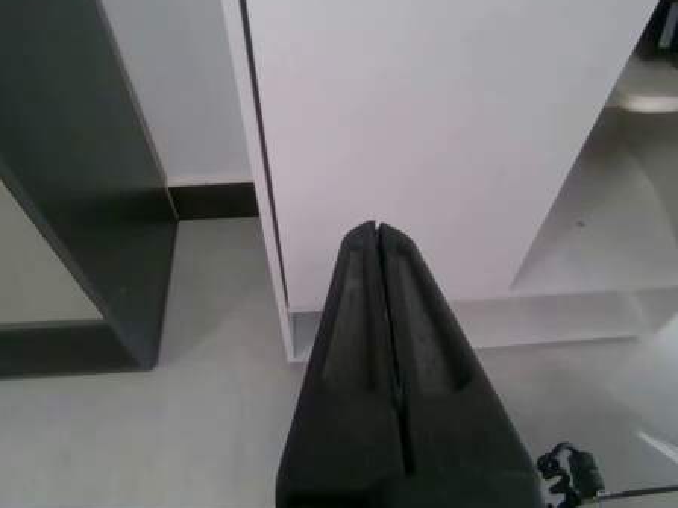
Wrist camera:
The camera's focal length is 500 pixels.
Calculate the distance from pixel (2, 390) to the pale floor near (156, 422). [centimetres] They're about 19.8 centimetres apart.
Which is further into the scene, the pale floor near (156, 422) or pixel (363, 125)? It would be the pale floor near (156, 422).
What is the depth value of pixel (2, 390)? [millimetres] 588 millimetres or so.
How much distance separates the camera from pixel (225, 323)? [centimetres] Maybe 64.8 centimetres.
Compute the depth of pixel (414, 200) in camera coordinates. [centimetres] The depth is 39.5 centimetres.
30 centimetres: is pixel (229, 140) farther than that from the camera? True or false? True
